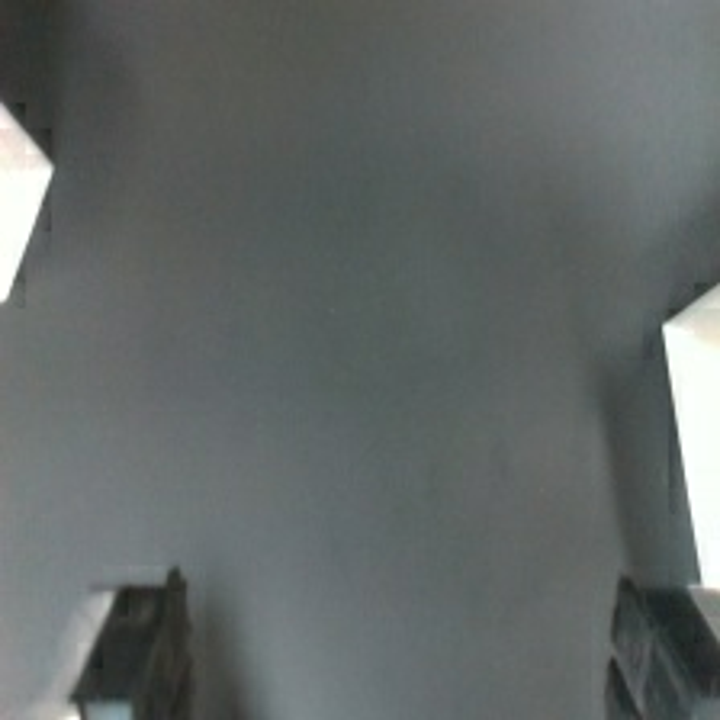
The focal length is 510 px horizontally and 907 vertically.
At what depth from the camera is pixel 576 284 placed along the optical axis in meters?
0.172

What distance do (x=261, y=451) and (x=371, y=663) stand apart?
0.060 metres

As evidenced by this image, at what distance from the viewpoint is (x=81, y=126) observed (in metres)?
0.163

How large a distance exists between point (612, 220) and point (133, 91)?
0.517 ft

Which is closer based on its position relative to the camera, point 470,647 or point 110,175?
point 110,175

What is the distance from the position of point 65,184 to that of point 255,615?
0.339ft

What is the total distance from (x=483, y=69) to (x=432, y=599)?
0.105 meters

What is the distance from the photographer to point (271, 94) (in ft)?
0.535

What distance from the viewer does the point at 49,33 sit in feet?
0.523

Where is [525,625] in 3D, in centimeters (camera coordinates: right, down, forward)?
(5.8, 5.6, 18.6)

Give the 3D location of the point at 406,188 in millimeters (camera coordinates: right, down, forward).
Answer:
(14, -31, 168)

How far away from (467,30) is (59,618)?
0.181 m

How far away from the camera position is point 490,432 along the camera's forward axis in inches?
6.99

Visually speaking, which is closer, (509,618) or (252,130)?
(252,130)

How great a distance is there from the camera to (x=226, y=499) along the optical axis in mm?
178

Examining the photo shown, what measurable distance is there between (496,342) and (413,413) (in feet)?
0.104

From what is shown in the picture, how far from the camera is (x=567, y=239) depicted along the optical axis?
0.559 ft

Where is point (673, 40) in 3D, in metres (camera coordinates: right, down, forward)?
(0.099, -0.057, 0.163)

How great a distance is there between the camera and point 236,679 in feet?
0.610

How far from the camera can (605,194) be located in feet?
0.553
